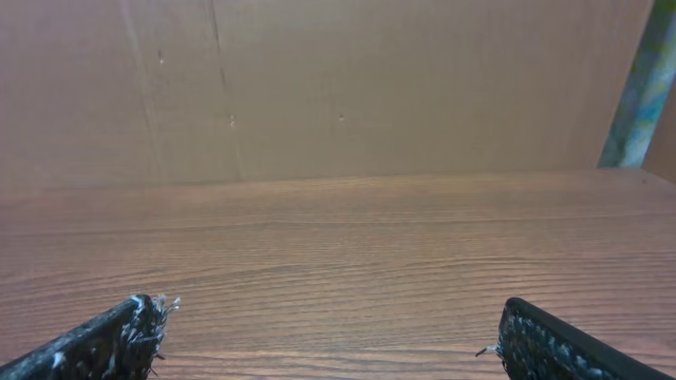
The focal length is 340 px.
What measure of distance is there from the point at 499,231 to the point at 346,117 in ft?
0.996

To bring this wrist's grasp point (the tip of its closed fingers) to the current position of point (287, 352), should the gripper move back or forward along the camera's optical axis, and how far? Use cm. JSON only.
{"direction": "forward", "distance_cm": 20.5}

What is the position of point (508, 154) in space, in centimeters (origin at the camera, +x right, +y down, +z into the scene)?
(31.7, -6.2, 62.4)

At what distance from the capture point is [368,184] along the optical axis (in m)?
0.610

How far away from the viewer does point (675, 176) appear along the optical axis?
562 millimetres

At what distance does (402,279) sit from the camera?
37.9 centimetres

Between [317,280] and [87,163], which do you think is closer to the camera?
[317,280]

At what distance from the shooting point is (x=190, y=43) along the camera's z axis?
550 millimetres

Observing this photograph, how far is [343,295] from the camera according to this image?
1.183ft

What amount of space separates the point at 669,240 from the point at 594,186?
157 millimetres

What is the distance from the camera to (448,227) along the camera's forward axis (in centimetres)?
47.2

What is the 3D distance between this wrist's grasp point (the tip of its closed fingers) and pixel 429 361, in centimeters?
23.4

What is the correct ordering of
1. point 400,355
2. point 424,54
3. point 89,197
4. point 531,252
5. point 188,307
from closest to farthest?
point 400,355 → point 188,307 → point 531,252 → point 424,54 → point 89,197

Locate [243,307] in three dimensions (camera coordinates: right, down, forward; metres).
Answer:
(-0.094, 0.123, 0.351)

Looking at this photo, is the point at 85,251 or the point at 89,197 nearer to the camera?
the point at 85,251

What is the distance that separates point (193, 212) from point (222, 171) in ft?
0.396

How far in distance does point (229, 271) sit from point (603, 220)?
502 mm

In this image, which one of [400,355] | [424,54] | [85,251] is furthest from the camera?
[424,54]

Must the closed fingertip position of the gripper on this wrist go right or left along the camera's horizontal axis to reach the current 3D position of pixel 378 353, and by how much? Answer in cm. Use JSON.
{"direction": "right", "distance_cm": 3.8}

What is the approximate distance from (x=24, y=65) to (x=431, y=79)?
67.6 cm

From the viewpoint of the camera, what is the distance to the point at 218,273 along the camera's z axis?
15.77 inches

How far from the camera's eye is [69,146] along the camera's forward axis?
0.620m

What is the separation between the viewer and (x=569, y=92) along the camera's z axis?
57.6 centimetres

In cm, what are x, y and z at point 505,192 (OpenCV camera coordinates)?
(27.8, 0.7, 55.7)

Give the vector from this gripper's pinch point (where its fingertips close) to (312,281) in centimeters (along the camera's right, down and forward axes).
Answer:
(-2.5, 6.9, 28.9)

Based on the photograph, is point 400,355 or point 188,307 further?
point 188,307

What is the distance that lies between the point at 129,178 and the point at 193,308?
0.407 m
